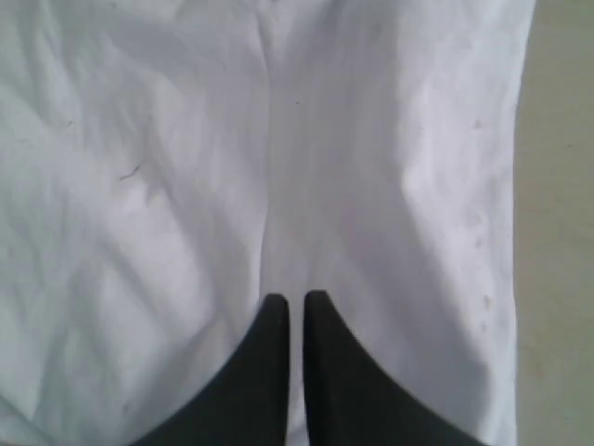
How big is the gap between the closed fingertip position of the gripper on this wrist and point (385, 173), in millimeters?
95

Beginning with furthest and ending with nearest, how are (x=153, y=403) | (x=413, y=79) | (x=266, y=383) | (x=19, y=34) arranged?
1. (x=19, y=34)
2. (x=153, y=403)
3. (x=413, y=79)
4. (x=266, y=383)

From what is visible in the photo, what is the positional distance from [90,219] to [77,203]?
0.014 metres

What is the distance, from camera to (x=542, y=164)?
197 mm

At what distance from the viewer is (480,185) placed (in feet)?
0.647

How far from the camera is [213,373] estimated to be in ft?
0.748

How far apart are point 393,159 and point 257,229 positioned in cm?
7.9

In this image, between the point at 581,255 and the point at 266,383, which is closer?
the point at 266,383

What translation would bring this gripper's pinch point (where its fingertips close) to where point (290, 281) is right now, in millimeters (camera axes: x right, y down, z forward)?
(-2, 6, 101)

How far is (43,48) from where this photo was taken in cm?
28.2

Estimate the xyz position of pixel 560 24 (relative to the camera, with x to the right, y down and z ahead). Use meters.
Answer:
(0.114, -0.077, 0.199)

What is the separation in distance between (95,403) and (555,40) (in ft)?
0.926

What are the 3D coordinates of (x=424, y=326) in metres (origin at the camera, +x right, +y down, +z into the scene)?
(0.054, 0.051, 0.192)

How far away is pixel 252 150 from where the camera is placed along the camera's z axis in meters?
0.230

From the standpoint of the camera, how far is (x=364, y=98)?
19.8 cm

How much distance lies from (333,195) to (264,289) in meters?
0.058

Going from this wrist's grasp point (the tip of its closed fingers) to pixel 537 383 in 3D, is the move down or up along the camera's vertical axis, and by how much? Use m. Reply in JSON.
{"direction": "down", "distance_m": 0.041}

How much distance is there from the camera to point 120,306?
247 mm

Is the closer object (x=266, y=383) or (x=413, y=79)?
(x=266, y=383)

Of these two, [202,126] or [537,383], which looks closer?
[537,383]

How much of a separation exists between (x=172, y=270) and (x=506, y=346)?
16.1 cm

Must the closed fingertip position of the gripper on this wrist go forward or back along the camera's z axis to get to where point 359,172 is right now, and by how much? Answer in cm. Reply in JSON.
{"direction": "forward", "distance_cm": 8.4}

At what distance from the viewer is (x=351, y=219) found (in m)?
0.210

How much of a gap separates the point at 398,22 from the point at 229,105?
0.091 metres

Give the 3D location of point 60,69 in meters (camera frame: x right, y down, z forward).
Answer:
(-0.140, -0.080, 0.276)

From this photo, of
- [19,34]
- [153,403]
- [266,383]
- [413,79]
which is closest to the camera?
[266,383]

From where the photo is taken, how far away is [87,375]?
24.6 centimetres
